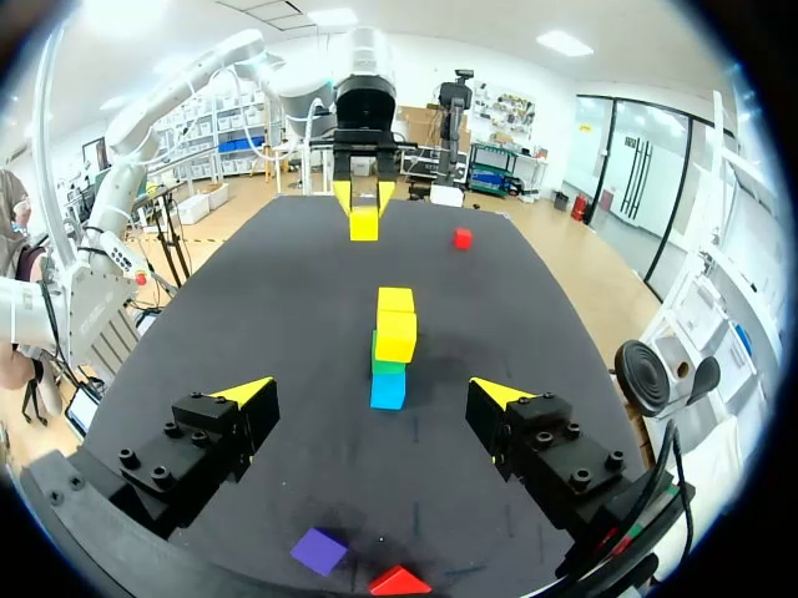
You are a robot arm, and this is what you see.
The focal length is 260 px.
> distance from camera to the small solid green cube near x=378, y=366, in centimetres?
23.4 centimetres
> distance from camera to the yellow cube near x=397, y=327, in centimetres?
20.6 centimetres
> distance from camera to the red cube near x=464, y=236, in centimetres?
49.3 centimetres
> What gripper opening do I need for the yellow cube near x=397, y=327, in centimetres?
3.0 centimetres
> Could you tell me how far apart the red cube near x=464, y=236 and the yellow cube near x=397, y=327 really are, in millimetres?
351 millimetres
